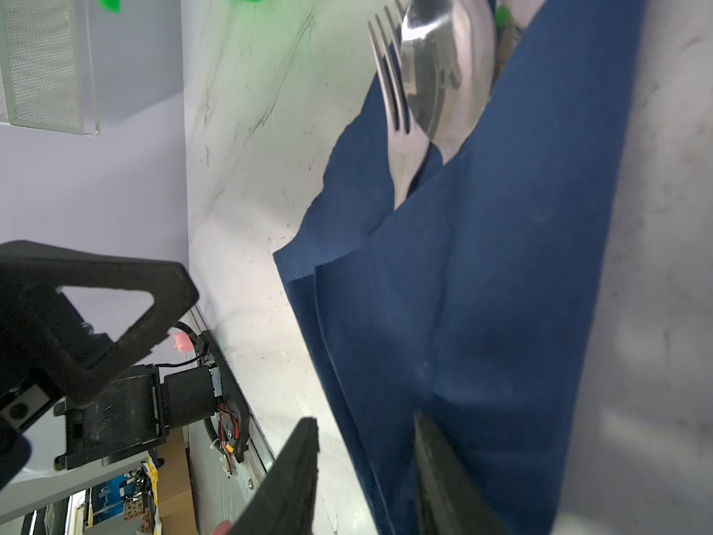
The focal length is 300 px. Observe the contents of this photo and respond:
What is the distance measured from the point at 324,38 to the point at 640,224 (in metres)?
0.17

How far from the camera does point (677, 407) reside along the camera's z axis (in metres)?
0.07

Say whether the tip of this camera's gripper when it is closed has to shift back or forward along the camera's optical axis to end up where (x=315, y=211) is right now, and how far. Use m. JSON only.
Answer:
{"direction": "forward", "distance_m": 0.078}

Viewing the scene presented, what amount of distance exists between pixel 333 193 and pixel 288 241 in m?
0.07

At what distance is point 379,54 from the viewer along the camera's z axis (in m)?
0.13

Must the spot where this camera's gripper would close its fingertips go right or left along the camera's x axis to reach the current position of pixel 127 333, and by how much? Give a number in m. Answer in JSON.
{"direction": "left", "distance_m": 0.088}

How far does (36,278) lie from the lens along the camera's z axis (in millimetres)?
107

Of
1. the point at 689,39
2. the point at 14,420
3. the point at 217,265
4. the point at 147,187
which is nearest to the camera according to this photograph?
the point at 689,39

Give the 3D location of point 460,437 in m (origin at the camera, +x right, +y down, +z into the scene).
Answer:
(0.032, 0.049, 0.093)

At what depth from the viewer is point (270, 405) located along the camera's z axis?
0.27 meters

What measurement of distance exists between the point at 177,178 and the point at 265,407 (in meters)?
0.49

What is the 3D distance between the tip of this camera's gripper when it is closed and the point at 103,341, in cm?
11.8

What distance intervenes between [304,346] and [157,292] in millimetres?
118

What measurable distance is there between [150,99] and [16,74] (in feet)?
0.65

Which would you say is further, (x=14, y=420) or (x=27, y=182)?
(x=27, y=182)

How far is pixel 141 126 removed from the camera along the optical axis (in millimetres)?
525

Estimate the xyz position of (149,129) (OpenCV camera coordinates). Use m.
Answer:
(-0.367, -0.230, 0.533)

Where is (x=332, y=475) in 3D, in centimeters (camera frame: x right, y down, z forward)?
(-1.5, 12.4, 19.4)

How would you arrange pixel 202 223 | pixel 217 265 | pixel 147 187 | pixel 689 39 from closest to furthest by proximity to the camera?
pixel 689 39 → pixel 217 265 → pixel 202 223 → pixel 147 187

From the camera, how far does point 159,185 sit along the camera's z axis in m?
0.57

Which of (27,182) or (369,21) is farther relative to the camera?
(27,182)

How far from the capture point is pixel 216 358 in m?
0.41

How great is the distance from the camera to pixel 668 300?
66 mm

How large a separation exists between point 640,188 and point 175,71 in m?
0.67

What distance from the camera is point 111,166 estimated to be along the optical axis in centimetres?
52.1

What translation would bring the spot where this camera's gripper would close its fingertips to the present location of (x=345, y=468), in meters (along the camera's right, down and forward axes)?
(-0.007, 0.064, 0.086)

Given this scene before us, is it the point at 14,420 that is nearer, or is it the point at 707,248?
the point at 707,248
